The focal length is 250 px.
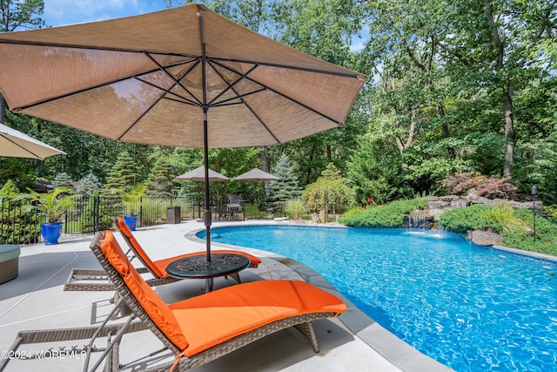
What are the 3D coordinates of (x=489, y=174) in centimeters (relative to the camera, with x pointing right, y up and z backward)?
(1067, 57, -1267)

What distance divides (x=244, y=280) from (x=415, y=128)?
1502 cm

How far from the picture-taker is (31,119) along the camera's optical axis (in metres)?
19.4

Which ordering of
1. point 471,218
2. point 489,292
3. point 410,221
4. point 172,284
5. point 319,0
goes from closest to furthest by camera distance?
1. point 172,284
2. point 489,292
3. point 471,218
4. point 410,221
5. point 319,0

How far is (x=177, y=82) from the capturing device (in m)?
2.78

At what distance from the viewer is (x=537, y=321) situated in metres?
3.34

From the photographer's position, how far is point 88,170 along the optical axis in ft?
80.5

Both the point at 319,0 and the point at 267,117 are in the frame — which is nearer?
the point at 267,117

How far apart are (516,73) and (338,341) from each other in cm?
1314

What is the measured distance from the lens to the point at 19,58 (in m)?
2.06

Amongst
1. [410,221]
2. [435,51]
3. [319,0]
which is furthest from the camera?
[319,0]

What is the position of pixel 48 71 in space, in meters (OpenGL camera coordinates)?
(-2.16, 1.07, -2.35)

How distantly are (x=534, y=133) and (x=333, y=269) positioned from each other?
50.0 ft

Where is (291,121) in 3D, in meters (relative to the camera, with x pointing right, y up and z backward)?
(0.19, 0.96, -3.73)

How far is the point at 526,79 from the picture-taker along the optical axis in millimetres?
11578

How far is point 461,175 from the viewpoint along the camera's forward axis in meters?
11.1

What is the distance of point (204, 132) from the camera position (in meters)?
2.67

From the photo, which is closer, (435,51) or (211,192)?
(435,51)

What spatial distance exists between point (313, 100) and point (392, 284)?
11.8ft

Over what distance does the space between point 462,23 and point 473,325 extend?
12.6 m

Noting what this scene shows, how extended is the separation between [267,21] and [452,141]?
51.0ft

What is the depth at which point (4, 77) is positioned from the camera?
215cm

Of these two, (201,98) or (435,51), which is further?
(435,51)
